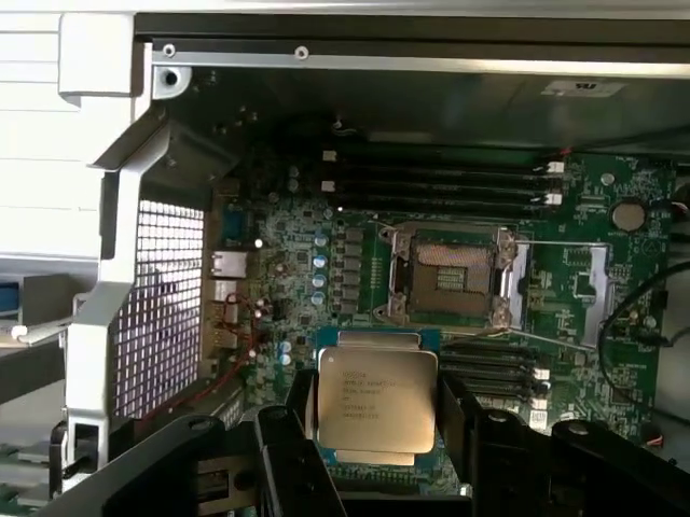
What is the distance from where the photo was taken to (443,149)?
29.8cm

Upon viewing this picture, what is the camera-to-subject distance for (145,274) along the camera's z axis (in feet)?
0.656

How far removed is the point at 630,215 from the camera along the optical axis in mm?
283

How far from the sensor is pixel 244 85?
0.637 ft

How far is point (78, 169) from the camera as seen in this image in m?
0.337

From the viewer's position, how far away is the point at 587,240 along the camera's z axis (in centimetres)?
29.1

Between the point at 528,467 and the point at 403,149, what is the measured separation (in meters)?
0.250

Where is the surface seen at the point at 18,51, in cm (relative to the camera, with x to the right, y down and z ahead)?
(-26.2, -17.1, 33.8)

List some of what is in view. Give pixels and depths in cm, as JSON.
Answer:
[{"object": "cpu", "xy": [376, 401], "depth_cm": 13.9}, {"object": "socket", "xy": [451, 281], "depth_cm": 29.7}]

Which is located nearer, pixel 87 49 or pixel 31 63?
pixel 87 49

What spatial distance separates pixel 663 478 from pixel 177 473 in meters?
0.096

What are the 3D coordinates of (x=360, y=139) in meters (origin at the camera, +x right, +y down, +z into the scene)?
(0.012, -0.089, 0.303)

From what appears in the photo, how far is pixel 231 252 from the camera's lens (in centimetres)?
28.7

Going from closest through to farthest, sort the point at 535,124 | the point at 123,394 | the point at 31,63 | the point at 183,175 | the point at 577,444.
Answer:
the point at 577,444 < the point at 123,394 < the point at 183,175 < the point at 535,124 < the point at 31,63

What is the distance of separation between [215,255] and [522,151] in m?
0.222

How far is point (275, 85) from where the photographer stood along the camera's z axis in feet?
0.675

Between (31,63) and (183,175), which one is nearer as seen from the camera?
(183,175)

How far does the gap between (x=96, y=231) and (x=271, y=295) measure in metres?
0.155
